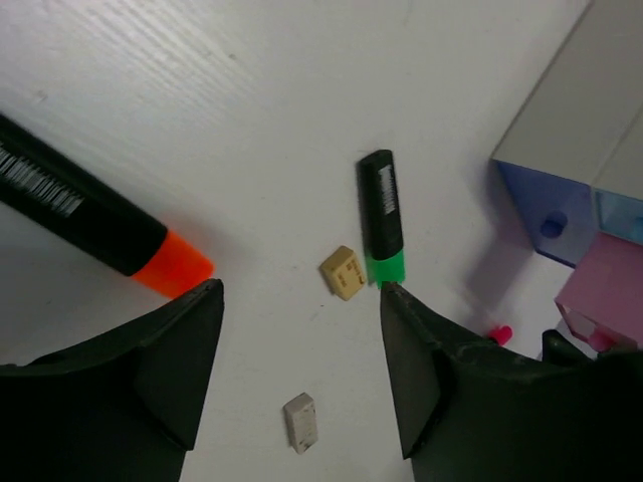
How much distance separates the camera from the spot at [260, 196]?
20.9 cm
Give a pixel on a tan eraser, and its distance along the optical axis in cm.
[344, 271], 25.7 cm
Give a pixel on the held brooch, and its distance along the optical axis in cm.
not visible
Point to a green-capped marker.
[382, 216]
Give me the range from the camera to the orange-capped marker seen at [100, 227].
15.1 cm
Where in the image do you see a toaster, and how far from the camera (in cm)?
not in the image
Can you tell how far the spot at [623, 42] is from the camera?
30.9 cm
